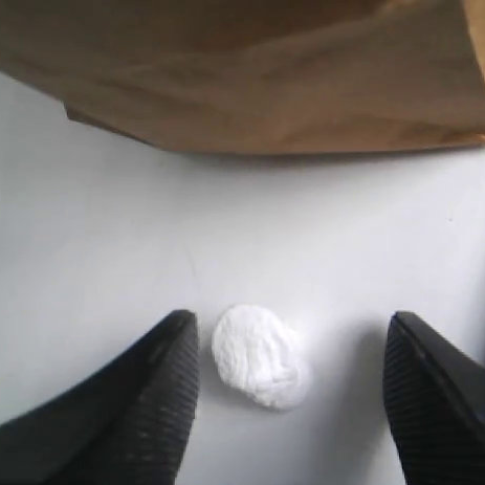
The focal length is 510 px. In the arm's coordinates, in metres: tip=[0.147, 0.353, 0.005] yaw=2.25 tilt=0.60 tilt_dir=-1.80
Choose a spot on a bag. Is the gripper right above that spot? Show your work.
Bag: pixel (207, 75)
Going straight down, the gripper lands at: (294, 374)
Offset right in the image ≈ 0.001 m
Offset up in the image ≈ 0.055 m
Image right, in the arm's axes = (cos(yaw), sin(yaw)) = (cos(2.25), sin(2.25)) = (-0.628, 0.778)
Image up, in the arm's axes = (-sin(yaw), cos(yaw)) = (-0.778, -0.628)
Move = offset right × image right + offset up × image up = 0.001 × (-0.628, 0.778) + 0.055 × (-0.778, -0.628) = (-0.043, -0.034) m
New position = tip + move = (0.147, 0.353) + (-0.043, -0.034) = (0.104, 0.319) m
Length of the move = √((-0.043)² + (-0.034)²) = 0.055 m
Lined up (within 0.02 m)? 0.055 ≥ 0.02, so no
